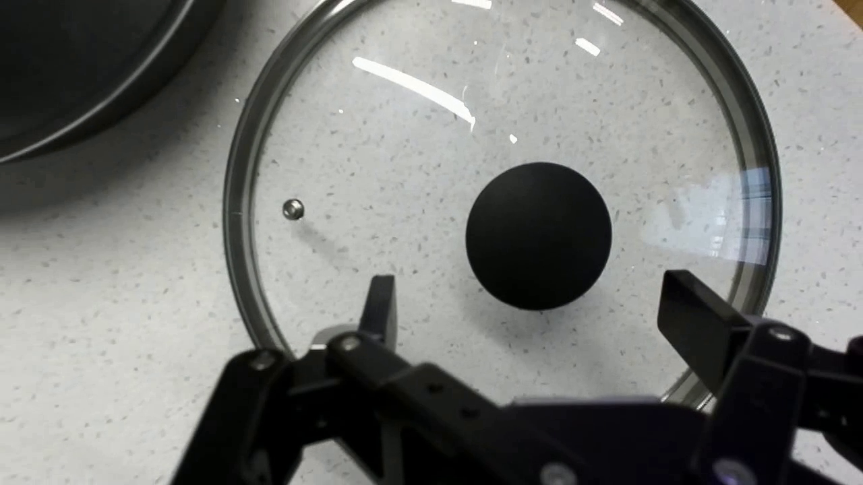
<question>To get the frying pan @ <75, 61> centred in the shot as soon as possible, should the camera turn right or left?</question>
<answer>left</answer>
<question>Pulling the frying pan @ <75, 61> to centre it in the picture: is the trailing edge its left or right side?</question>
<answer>left</answer>
